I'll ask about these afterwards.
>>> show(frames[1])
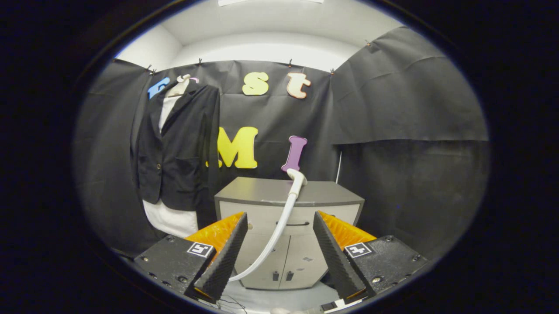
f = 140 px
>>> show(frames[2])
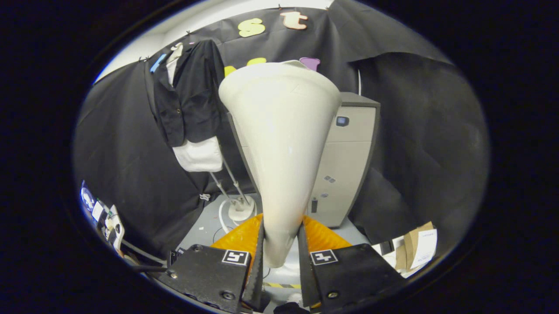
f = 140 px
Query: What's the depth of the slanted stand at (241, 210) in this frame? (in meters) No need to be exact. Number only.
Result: 1.14
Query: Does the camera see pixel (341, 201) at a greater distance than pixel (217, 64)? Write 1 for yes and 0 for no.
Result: 1
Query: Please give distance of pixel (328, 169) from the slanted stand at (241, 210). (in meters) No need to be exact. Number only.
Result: 0.95
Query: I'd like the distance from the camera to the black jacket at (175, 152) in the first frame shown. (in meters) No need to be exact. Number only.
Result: 0.41
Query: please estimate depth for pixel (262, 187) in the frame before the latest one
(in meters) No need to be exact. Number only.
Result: 0.55
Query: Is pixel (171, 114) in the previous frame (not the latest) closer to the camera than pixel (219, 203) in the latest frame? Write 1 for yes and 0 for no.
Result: 1
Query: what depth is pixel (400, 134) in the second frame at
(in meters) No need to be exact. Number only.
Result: 0.53
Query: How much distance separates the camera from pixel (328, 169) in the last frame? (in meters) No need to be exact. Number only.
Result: 0.55
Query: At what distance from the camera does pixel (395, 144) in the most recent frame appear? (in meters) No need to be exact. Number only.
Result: 0.59
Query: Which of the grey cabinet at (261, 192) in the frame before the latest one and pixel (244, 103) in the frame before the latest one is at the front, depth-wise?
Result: grey cabinet at (261, 192) in the frame before the latest one
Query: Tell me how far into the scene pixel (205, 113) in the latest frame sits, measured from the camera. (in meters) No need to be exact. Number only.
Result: 0.49
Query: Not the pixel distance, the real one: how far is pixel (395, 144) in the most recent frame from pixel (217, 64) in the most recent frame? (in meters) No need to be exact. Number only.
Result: 1.02
